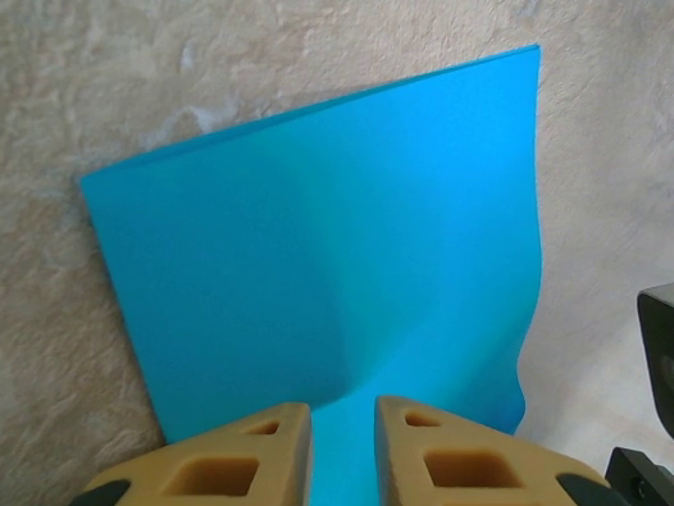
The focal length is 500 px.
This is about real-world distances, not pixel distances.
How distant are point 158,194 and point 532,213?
9.7 cm

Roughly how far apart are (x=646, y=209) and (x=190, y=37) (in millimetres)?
182

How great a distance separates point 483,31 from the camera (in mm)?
95

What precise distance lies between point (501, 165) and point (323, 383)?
0.201 ft

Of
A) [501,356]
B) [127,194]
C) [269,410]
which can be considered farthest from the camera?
[501,356]

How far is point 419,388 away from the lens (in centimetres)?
11.8

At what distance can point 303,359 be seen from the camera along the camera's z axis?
90 millimetres

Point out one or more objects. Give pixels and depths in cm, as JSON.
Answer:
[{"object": "sheet", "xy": [326, 227], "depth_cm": 8.3}]

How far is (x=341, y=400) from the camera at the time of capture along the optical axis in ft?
0.33

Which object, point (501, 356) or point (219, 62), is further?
point (501, 356)

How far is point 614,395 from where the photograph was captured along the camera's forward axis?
22.8 cm

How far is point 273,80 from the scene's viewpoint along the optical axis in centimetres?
6.9

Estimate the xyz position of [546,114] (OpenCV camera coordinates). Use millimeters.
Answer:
(50, -33, 118)

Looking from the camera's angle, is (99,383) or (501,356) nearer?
(99,383)

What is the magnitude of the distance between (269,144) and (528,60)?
0.07 meters

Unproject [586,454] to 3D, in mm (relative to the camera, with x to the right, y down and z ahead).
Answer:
(112, 90, 226)

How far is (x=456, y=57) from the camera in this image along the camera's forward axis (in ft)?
0.30

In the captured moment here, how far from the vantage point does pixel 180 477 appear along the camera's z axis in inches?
2.71
